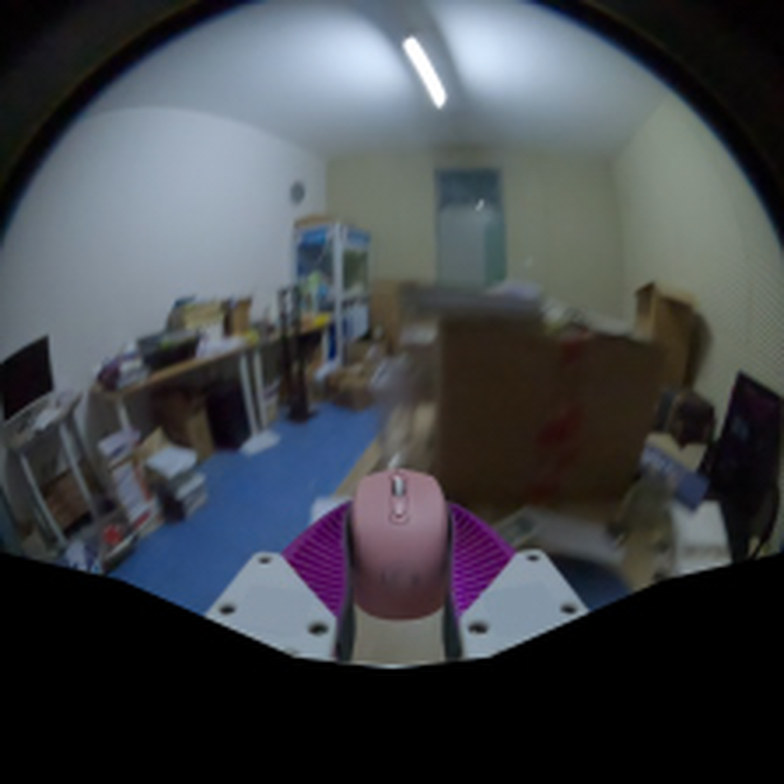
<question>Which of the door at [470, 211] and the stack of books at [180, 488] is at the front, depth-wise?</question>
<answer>stack of books</answer>
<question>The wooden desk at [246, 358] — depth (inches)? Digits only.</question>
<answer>89.1</answer>
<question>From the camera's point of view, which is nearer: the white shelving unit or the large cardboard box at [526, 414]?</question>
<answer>large cardboard box</answer>
